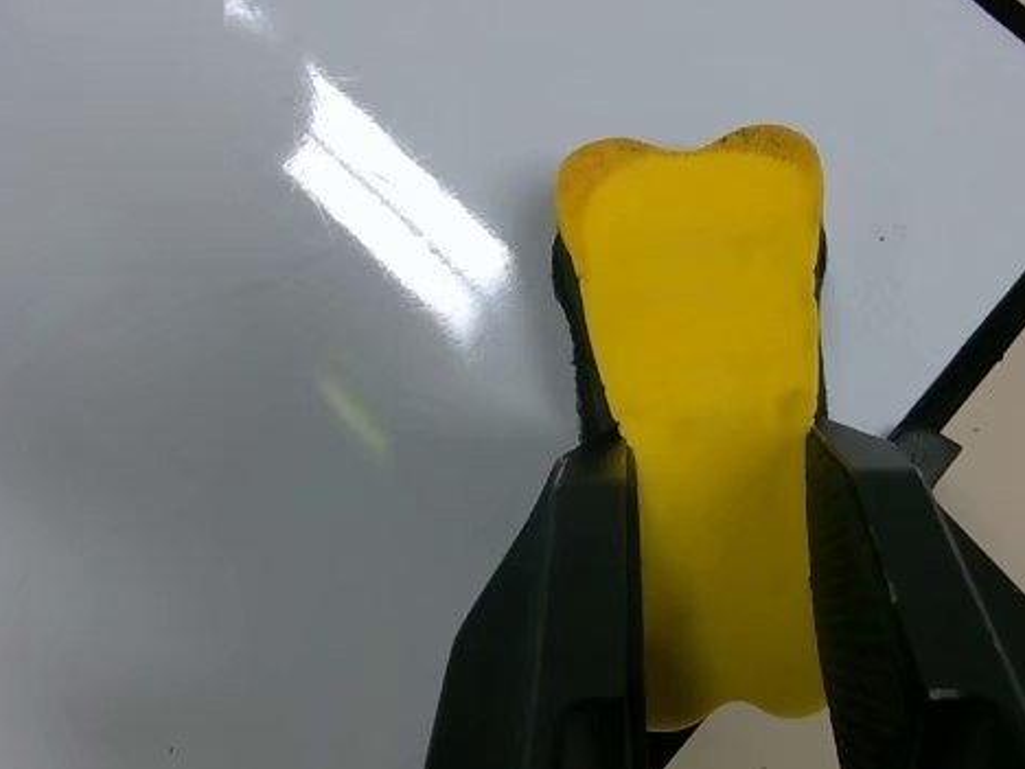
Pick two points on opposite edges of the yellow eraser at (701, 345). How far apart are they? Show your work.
Real size ≈ 6.3 cm
Opposite edges: (686, 150), (730, 703)
Apparent size = √((730 - 686)² + (703 - 150)²) = 555 px
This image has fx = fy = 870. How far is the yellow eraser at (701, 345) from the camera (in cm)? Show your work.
Distance from the camera = focal length × real size / apparent size = 870 × 6.3 / 555 = 9.9 cm
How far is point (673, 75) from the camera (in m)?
0.127
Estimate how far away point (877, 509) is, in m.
0.079
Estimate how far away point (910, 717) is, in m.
0.066
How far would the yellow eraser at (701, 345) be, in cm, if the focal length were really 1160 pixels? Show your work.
Distance from the camera = focal length × real size / apparent size = 1160 × 6.3 / 555 = 13.2 cm
